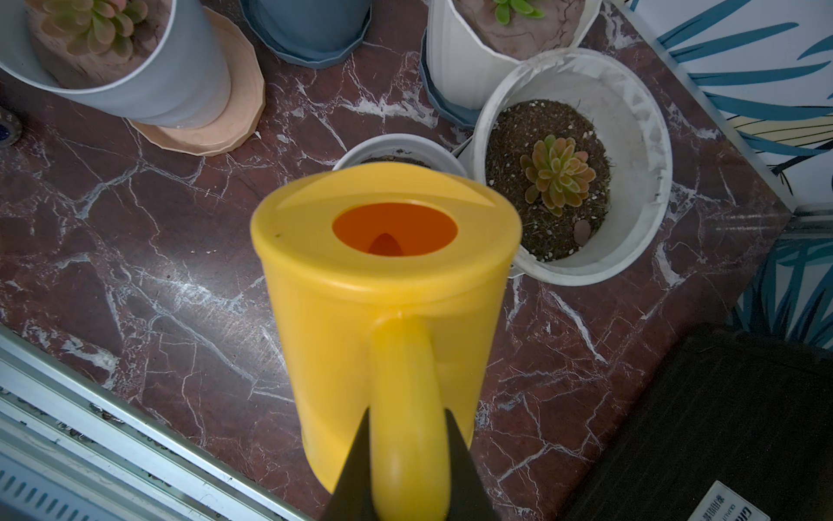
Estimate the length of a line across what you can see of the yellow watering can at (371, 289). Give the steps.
Actual span ~ 13.2 cm
Edge pixels: (324, 485), (402, 163)
Span in pixels = sqrt((402 - 324)**2 + (485 - 163)**2) = 331 px
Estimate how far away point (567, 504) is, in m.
0.066
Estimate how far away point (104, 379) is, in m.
0.306
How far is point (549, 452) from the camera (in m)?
0.073
